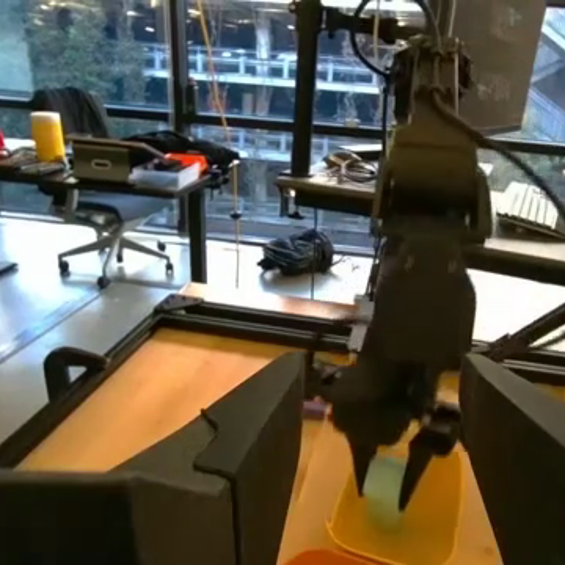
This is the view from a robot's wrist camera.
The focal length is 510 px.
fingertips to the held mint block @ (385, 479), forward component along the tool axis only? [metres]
about 0.25 metres
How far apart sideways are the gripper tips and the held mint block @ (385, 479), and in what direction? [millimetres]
29 millimetres right
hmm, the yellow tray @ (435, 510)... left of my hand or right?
right
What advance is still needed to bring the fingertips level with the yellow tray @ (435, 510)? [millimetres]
about 266 millimetres
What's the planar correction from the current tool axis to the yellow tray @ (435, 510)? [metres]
0.08 metres right and 0.29 metres down
